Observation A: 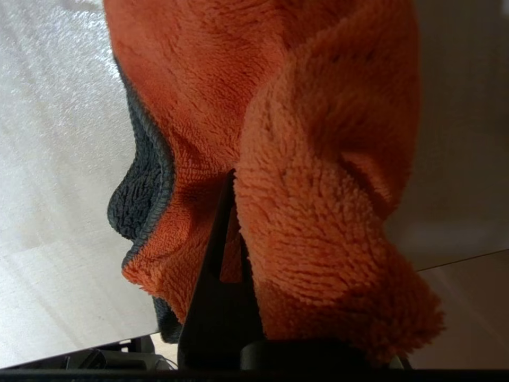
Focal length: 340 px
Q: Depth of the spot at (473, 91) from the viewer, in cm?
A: 14.9
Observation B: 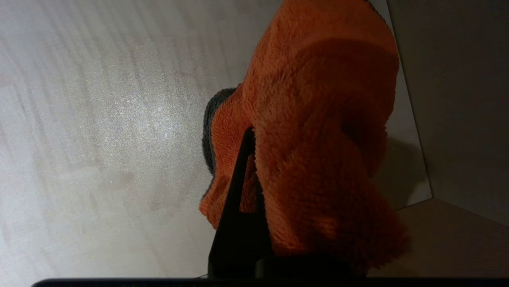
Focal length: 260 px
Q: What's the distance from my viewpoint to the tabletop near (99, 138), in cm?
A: 22.1
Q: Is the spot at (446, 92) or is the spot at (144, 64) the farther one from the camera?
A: spot at (144, 64)
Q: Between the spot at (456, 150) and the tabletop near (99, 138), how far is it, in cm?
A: 29.1
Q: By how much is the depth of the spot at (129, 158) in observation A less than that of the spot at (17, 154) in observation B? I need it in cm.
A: 6.0
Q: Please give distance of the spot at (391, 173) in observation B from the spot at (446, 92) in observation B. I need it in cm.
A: 8.5
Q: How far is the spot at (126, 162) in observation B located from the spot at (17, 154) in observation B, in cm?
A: 9.1
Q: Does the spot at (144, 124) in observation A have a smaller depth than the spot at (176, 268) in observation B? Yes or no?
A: Yes.
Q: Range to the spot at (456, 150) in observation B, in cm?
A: 19.4
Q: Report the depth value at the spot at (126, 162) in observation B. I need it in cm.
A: 22.4
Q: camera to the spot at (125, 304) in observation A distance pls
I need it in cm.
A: 18.9
